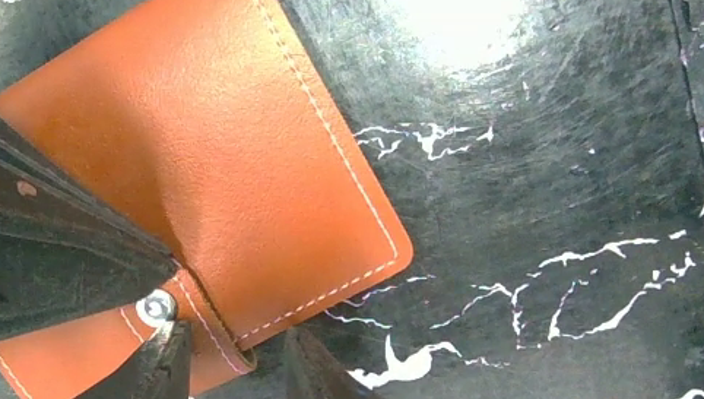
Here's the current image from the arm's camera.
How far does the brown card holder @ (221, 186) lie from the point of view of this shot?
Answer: 138 mm.
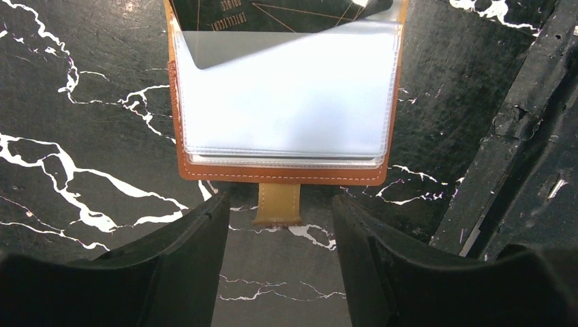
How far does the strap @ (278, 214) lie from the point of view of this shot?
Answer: 149 mm.
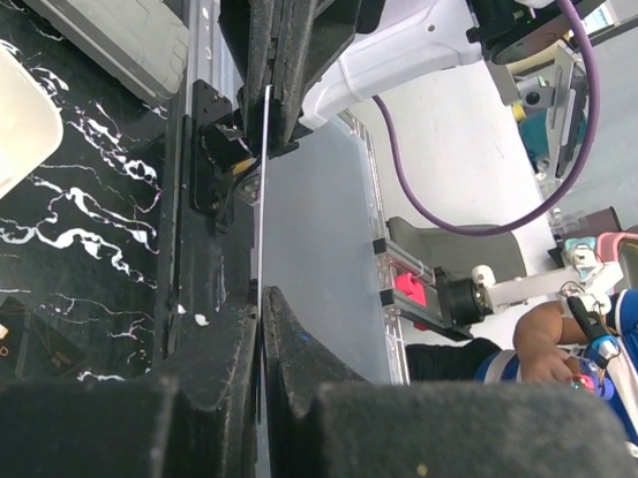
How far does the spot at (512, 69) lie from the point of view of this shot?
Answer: 916 mm.
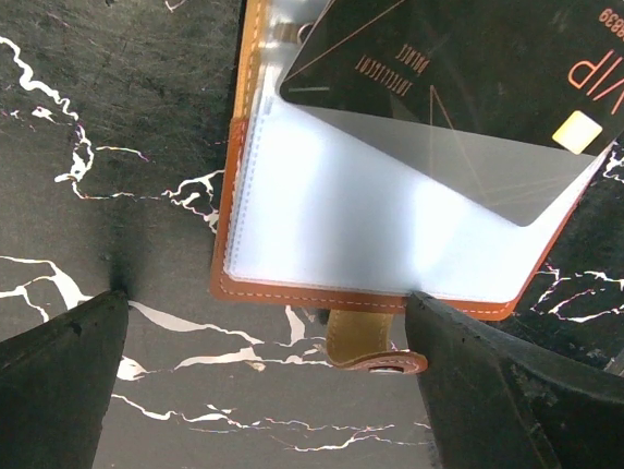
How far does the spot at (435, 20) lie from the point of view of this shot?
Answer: 104 mm.
